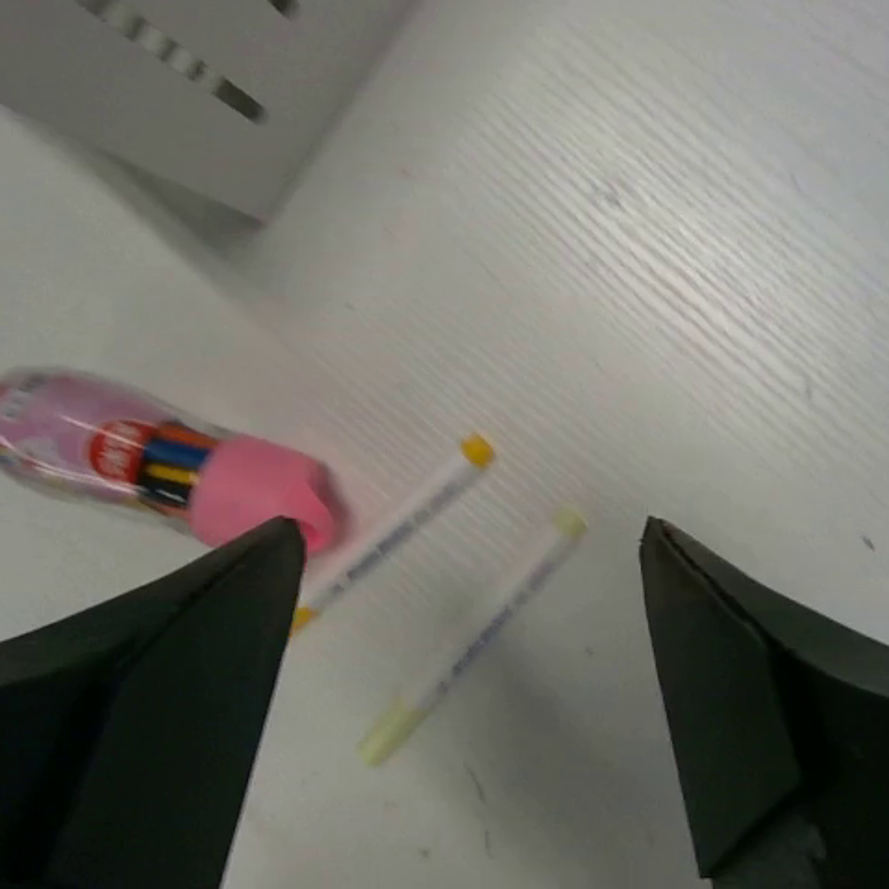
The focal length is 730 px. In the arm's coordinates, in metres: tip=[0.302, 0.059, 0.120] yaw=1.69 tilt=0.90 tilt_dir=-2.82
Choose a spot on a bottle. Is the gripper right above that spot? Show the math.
Bottle: at (75, 434)
Going straight down, the gripper lands at: (558, 499)
Error right in the picture ≈ -0.165 m
Error up in the picture ≈ 0.021 m
Picture right, in the arm's axes = (cos(yaw), sin(yaw)) = (cos(1.69), sin(1.69)) = (-0.119, 0.993)
Picture up, in the arm's axes = (-sin(yaw), cos(yaw)) = (-0.993, -0.119)
Move = error right · picture right + error up · picture up = -0.165 · (-0.119, 0.993) + 0.021 · (-0.993, -0.119) = (-0.001, -0.166) m
Target = tip + move = (0.302, 0.059) + (-0.001, -0.166) = (0.301, -0.107) m
Length of the move = √((-0.001)² + (-0.166)²) = 0.166 m
Lined up (within 0.02 m)? 0.166 ≥ 0.02, so no
